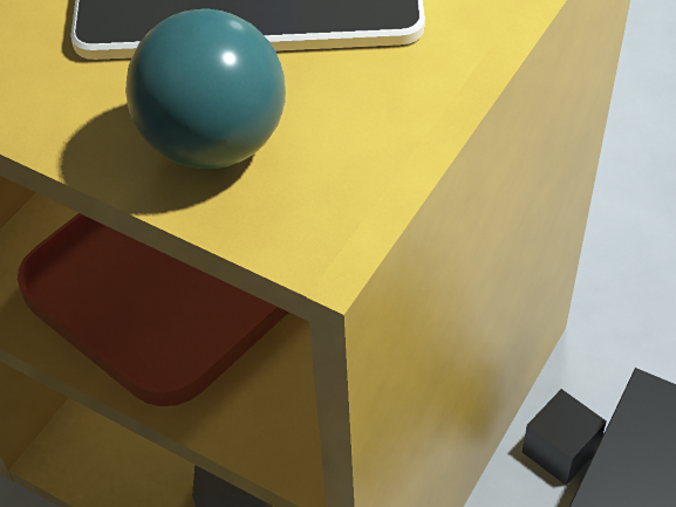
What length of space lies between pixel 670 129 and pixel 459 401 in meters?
0.416

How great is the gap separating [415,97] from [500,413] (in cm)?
32.9

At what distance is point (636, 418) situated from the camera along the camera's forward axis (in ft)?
2.352

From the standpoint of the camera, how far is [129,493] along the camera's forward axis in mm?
773

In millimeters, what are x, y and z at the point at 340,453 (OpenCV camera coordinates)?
(1, 81, 503)

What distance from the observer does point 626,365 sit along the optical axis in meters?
0.833

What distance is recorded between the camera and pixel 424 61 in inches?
19.46

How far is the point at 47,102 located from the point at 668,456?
0.408 m

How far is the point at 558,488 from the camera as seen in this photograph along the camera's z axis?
2.557 ft

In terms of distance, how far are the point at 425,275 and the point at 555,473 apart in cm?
33.4

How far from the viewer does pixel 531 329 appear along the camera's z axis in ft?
2.425

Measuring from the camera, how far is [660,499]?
685mm

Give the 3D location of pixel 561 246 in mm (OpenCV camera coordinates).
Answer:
(130, -4, 720)

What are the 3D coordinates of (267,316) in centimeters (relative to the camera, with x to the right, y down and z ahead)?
(-3.5, 3.1, 62.1)

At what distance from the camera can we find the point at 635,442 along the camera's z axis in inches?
27.85

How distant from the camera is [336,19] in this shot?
19.64 inches
